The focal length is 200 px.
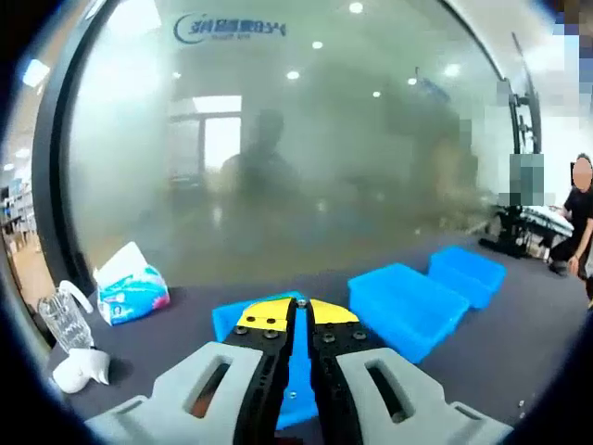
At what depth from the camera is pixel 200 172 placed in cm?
29.9

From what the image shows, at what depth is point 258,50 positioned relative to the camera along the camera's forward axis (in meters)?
0.273

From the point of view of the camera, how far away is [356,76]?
351mm

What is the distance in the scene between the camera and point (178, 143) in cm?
27.1

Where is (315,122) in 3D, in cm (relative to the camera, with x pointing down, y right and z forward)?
(-17.7, 2.4, 34.8)

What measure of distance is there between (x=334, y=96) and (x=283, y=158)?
17.4cm

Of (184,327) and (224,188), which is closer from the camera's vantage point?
(184,327)

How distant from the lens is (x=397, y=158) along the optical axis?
0.437 metres

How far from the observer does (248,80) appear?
0.936ft

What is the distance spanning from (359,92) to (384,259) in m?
0.402

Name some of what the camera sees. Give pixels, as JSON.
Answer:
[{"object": "frosted glass wall", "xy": [278, 168]}, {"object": "clear plastic bottle", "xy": [62, 320]}, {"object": "tissue pack", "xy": [132, 291]}]

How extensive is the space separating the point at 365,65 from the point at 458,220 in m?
0.676

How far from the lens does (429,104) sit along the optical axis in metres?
0.448

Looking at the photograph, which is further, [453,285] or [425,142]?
[425,142]

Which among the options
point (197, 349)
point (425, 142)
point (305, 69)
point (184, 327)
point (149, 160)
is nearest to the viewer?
point (197, 349)

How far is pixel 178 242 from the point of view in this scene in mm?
309

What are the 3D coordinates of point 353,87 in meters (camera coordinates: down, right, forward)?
(-0.279, 0.111, 0.356)

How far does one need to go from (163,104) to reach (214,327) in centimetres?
37.9
